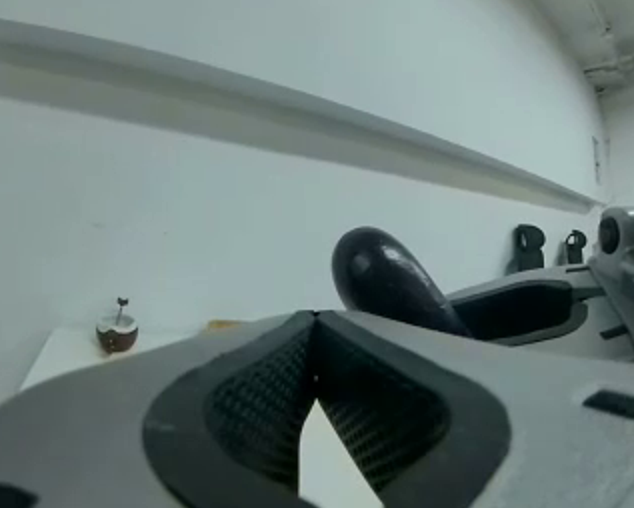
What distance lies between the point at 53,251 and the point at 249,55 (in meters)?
0.775

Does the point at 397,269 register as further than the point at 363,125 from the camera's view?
No

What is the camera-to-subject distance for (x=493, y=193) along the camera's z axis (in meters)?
1.690

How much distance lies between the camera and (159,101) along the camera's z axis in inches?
28.99

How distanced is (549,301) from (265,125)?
3.072 ft

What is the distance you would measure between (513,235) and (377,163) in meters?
1.312

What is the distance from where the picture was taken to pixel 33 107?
0.567 meters

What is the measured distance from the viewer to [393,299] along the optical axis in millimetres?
134

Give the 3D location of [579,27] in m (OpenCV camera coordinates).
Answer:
(2.797, -2.101, 1.941)

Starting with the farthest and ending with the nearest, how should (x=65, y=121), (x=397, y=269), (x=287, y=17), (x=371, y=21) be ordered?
(x=371, y=21) → (x=287, y=17) → (x=65, y=121) → (x=397, y=269)

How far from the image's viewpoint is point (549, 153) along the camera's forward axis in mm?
1860

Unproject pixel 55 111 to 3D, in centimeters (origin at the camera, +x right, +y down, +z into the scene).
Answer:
(-72.6, -34.1, 60.0)

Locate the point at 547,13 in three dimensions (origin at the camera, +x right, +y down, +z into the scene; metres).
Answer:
(2.309, -2.139, 1.878)

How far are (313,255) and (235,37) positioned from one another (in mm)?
755

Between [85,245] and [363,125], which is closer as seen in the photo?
[85,245]

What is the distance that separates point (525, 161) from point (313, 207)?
4.860ft

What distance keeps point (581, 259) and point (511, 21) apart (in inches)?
89.71

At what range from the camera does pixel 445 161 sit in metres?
1.415

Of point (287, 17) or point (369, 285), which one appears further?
point (287, 17)

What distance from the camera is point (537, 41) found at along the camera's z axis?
5.785 feet

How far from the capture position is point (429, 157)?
4.426ft

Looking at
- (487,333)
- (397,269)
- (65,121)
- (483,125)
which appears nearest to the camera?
(397,269)

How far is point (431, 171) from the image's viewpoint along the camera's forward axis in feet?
4.484
